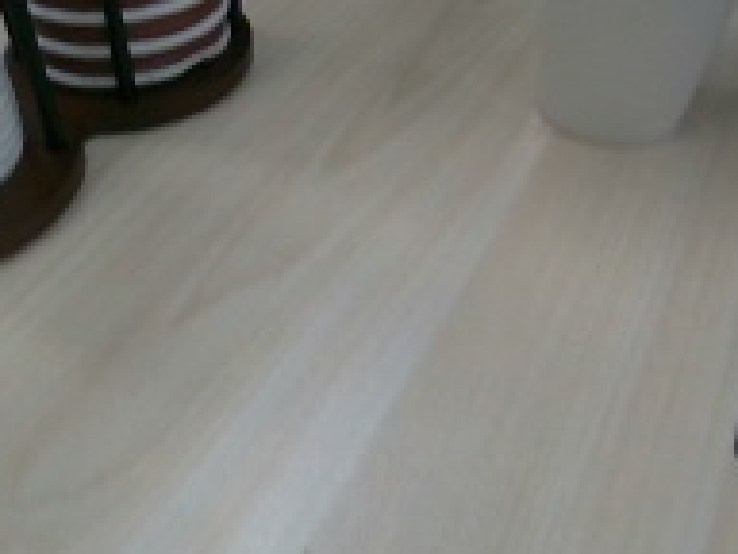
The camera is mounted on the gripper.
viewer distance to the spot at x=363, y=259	10.7 inches.
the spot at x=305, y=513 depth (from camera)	8.2 inches.
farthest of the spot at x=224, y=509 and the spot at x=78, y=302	The spot at x=78, y=302.
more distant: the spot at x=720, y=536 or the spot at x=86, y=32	The spot at x=86, y=32.
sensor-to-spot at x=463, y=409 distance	9.1 inches.
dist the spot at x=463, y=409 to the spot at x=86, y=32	7.6 inches.
